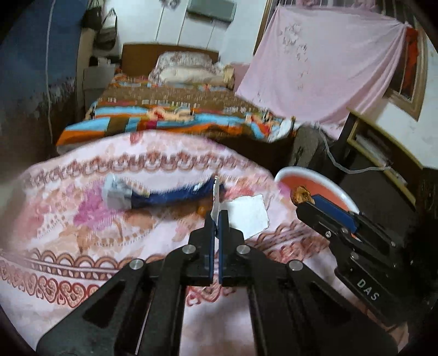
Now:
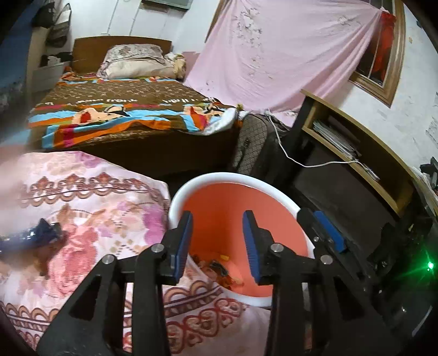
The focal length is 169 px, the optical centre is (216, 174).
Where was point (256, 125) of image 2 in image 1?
[309, 136]
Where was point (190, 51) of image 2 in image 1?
[239, 62]
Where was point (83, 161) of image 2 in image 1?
[213, 145]
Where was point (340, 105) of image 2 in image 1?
[377, 119]
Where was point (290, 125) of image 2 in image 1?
[337, 137]
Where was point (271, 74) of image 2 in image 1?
[317, 89]
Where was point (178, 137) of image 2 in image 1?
[247, 141]
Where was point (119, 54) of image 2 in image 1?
[170, 60]
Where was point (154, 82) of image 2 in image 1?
[208, 89]
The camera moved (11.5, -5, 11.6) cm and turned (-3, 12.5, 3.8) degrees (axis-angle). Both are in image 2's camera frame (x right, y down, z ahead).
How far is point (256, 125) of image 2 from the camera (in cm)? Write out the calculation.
Match in image 1: (309, 136)
Lens distortion: too large to triangulate
Depth by eye ≈ 75.1 cm
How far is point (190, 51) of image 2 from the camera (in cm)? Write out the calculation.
Match in image 1: (239, 62)
Lens distortion: too large to triangulate
Depth by eye ≈ 162.7 cm
